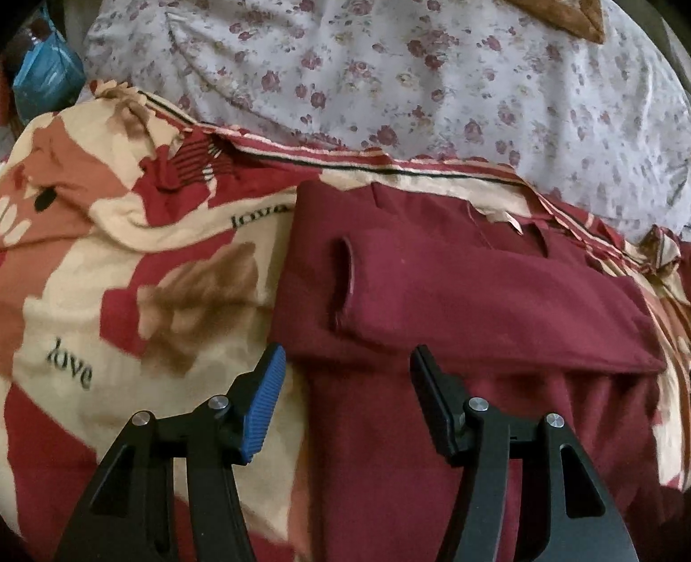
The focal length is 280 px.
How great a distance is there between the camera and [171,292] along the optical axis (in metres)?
0.174

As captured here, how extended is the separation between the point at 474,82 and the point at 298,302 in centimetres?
34.0

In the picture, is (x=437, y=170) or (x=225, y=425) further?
(x=437, y=170)

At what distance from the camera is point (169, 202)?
9.33 inches

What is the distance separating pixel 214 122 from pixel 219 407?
0.356 metres

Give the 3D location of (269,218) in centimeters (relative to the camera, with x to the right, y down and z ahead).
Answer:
(-6.6, -5.4, 23.2)

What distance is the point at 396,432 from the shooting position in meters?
0.119

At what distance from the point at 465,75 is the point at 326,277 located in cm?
31.9

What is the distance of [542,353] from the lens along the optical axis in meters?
0.129

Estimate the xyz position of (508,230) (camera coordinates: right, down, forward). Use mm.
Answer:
(184, -58, 269)

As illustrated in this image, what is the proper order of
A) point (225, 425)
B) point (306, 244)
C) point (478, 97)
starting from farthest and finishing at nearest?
point (478, 97) > point (306, 244) > point (225, 425)

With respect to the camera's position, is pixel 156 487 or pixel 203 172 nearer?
pixel 156 487

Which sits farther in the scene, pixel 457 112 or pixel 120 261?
pixel 457 112

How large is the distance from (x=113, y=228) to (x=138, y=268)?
0.046 metres

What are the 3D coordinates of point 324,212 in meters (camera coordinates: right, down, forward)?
(-0.014, -0.047, 0.184)

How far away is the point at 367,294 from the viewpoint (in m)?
0.140

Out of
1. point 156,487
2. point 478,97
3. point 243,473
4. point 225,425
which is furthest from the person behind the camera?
point 478,97

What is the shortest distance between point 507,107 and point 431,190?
16.9 cm

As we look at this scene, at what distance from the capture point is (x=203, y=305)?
171mm

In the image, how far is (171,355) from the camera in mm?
150

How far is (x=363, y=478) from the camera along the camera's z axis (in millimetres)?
105

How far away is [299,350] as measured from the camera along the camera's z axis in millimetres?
131

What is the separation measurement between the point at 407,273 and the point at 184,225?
0.214m
